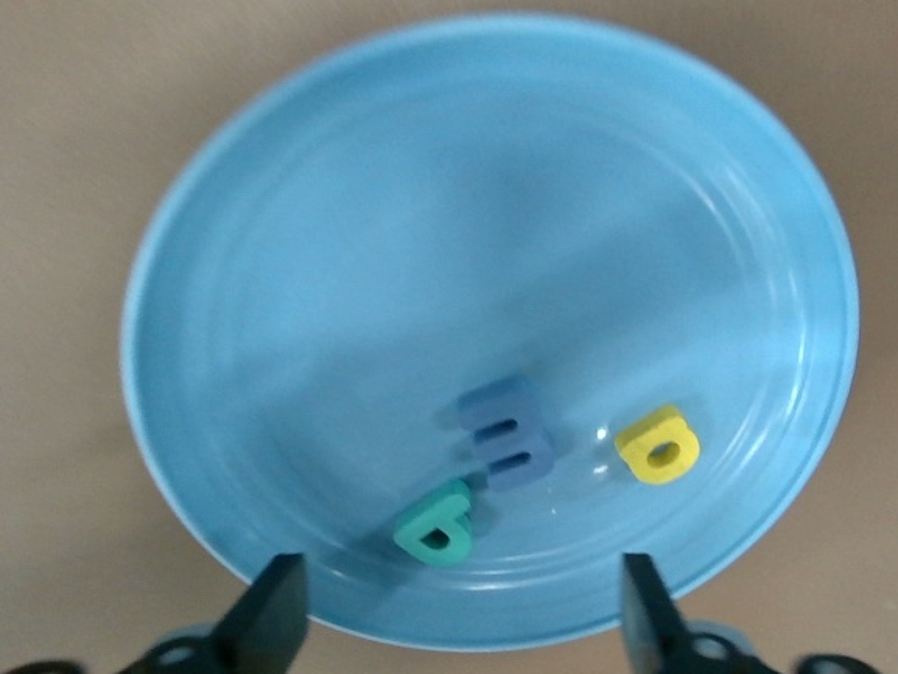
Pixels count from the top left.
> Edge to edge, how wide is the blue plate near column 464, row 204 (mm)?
188 millimetres.
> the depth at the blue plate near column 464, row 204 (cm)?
15.9 centimetres.
